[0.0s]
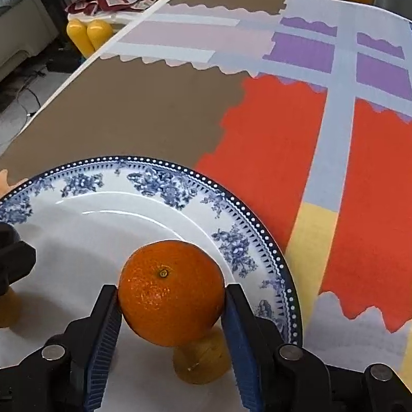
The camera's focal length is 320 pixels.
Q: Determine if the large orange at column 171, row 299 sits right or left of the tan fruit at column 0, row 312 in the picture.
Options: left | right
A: right
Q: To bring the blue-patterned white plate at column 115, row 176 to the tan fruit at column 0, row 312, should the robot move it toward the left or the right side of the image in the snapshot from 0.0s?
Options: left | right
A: left
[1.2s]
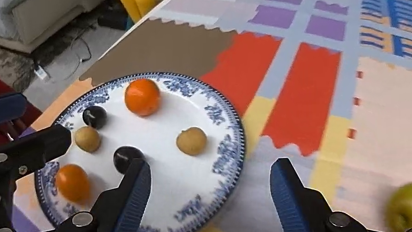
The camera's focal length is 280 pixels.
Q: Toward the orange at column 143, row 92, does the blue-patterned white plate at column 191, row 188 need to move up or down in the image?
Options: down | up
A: up
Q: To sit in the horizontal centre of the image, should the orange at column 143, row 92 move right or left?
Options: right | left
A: right
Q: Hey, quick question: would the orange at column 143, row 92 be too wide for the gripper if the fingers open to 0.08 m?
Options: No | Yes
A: No
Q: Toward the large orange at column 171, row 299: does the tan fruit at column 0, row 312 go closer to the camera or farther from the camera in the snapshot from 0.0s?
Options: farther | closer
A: closer
